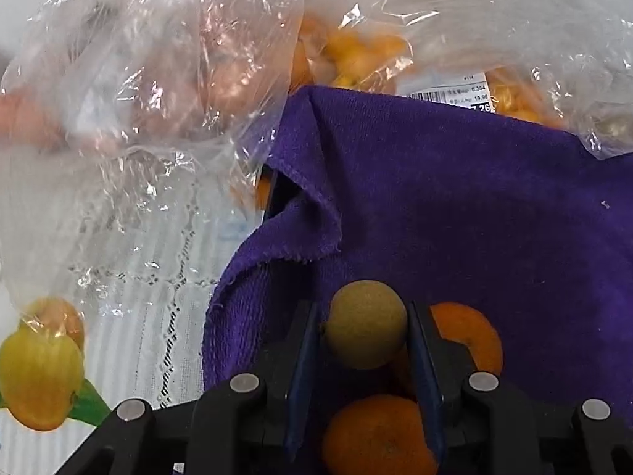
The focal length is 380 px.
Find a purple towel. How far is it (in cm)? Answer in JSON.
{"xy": [492, 213], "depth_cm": 19.8}
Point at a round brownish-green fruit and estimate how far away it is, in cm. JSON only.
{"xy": [366, 325], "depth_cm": 10.6}
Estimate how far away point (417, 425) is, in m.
0.106
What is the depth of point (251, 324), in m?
0.113
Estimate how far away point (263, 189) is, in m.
0.152
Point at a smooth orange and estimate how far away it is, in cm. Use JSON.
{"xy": [376, 456], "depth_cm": 9.9}
